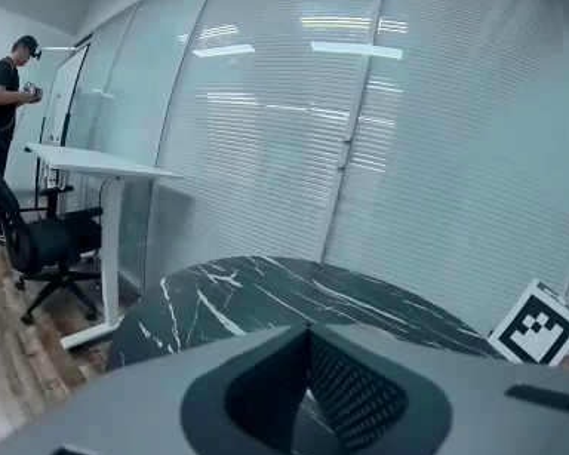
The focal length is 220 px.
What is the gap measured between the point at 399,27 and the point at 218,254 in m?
1.373

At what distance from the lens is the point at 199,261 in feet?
3.977

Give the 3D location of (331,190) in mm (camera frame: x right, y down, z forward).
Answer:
(187, -149, 871)

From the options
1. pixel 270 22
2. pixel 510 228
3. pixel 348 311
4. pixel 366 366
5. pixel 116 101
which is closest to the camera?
pixel 366 366

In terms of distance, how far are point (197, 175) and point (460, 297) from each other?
53.23 inches

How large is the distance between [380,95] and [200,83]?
0.979m

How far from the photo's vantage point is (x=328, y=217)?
34.77 inches

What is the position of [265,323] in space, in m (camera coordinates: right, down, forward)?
(-0.036, 0.182, 0.406)

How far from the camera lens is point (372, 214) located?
819mm

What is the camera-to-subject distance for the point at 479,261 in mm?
663

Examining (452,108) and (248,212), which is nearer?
(452,108)

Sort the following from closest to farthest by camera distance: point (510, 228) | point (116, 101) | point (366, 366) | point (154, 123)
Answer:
point (366, 366)
point (510, 228)
point (154, 123)
point (116, 101)

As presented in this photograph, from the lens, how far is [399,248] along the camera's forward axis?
0.790 meters

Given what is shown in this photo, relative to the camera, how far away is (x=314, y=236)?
0.921 metres

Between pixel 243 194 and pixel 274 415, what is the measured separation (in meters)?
1.012

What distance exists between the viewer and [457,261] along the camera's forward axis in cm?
70.1

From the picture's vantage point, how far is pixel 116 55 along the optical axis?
4.990 ft

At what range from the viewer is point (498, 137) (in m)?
0.579

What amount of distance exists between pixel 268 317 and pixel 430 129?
2.738 ft

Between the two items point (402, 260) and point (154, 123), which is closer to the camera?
point (402, 260)

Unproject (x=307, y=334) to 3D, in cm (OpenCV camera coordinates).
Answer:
(1.0, 5.0, 9.9)

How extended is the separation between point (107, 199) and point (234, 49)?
0.992 meters

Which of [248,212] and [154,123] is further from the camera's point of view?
[154,123]
